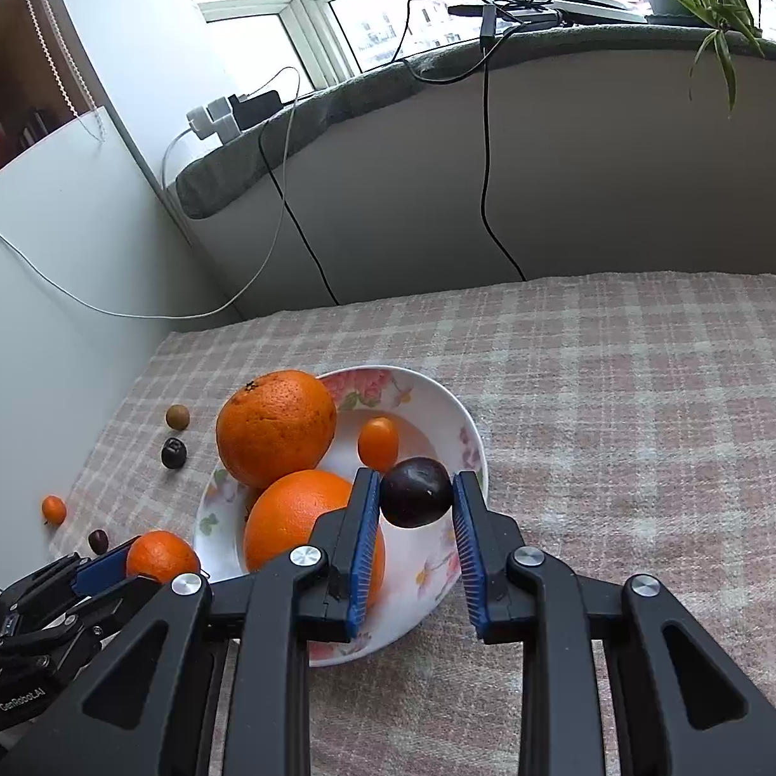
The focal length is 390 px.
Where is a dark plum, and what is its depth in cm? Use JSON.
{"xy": [415, 491], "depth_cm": 11.4}
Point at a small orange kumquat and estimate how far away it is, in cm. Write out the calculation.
Pixel: (377, 441)
Endpoints: (357, 445), (399, 445)
Apparent size = 399 - 357 = 42 px
Physical size: about 2.3 cm
Distance = focal length * physical size / apparent size = 390 * 2.3 / 42 = 21.4 cm
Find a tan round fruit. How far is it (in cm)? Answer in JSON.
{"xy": [177, 417], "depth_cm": 33.2}
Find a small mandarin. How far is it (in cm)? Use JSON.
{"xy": [161, 555], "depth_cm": 13.6}
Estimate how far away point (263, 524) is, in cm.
14.9
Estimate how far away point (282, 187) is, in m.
0.414
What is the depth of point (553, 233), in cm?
36.6
